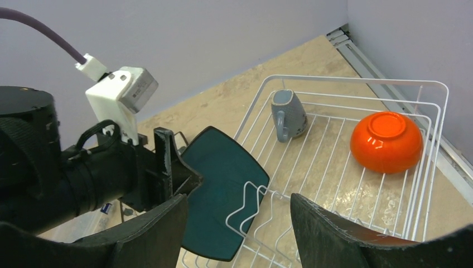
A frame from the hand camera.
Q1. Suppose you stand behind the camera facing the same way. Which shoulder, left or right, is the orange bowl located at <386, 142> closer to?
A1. right

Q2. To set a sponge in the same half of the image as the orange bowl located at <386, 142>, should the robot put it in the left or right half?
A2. right

